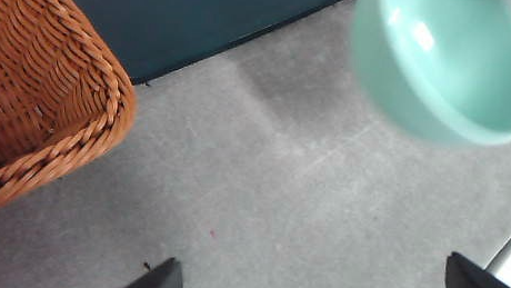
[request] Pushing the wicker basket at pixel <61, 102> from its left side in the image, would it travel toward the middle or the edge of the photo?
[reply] The middle
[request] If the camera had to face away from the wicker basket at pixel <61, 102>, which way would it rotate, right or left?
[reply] Right
